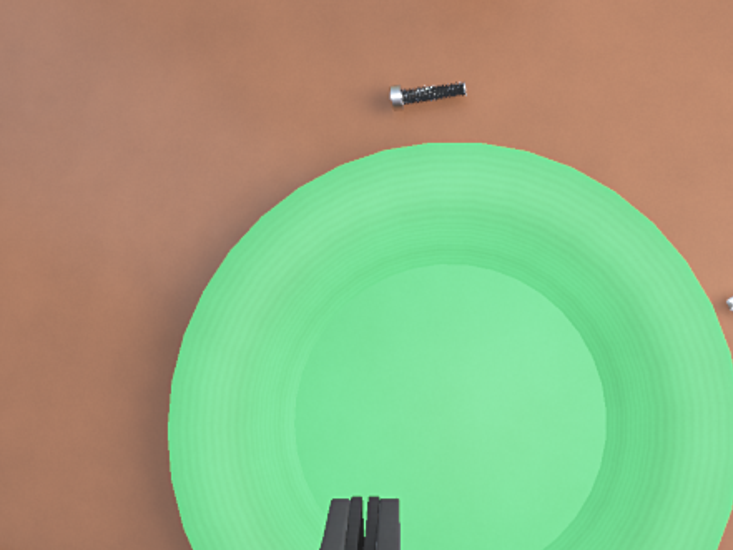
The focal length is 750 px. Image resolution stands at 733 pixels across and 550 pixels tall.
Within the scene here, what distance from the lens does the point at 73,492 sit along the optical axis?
284 millimetres

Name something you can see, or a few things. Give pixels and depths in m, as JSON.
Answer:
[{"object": "plate", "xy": [467, 409], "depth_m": 0.257}, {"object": "bolt", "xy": [423, 93], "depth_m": 0.280}]

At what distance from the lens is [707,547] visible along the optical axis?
0.22 metres

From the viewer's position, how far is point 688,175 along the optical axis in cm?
26.1

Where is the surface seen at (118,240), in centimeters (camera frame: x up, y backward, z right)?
(1.3, -30.0, -9.4)

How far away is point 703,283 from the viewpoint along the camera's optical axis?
0.25m

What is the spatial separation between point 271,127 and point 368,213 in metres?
0.06

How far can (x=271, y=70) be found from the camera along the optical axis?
30.0 centimetres

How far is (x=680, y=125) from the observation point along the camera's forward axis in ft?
0.87

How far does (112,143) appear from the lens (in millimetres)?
308

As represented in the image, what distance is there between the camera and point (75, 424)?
0.29m

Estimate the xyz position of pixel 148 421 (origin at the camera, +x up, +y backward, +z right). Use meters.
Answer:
(-0.054, -0.284, -0.080)
